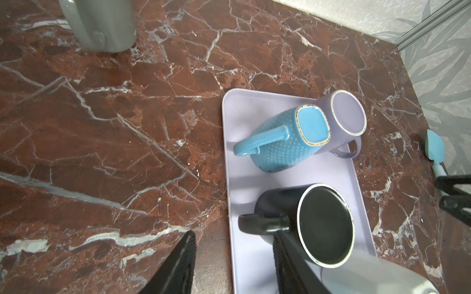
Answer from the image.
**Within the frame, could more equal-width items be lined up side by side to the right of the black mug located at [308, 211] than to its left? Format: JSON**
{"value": "no"}

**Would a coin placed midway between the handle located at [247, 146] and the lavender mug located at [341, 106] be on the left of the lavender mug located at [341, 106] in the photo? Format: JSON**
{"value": "yes"}

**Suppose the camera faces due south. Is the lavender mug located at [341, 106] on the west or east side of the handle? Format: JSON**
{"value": "west"}

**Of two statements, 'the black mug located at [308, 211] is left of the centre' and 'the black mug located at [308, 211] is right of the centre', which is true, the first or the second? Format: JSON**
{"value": "the second"}

